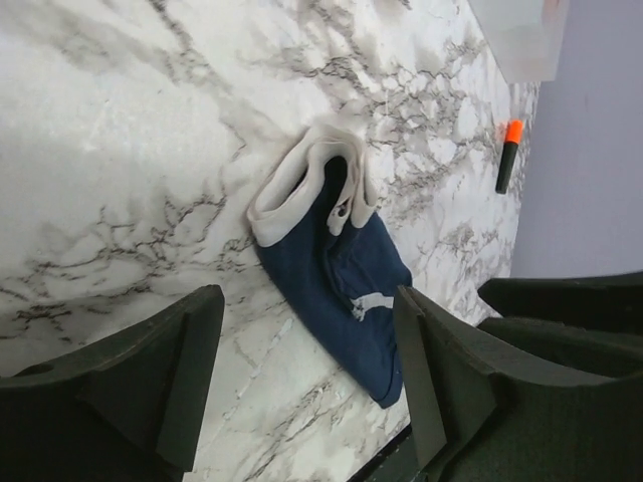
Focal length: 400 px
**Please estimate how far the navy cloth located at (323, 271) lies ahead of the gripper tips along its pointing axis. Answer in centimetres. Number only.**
5.7

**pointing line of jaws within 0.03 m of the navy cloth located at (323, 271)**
nope

